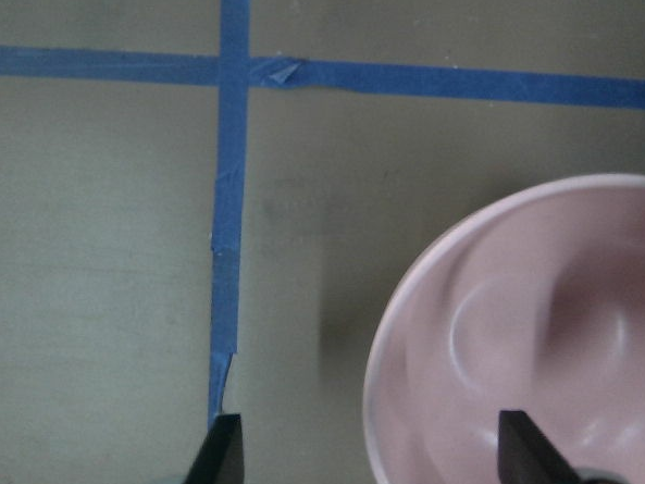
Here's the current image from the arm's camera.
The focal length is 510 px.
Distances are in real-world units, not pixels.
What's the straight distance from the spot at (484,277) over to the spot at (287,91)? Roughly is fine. 4 in.
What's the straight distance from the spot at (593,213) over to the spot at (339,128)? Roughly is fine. 4 in.
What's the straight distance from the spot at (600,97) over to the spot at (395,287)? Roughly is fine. 4 in.
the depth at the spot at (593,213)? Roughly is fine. 7 in.
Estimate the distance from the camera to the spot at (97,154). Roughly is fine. 7 in.
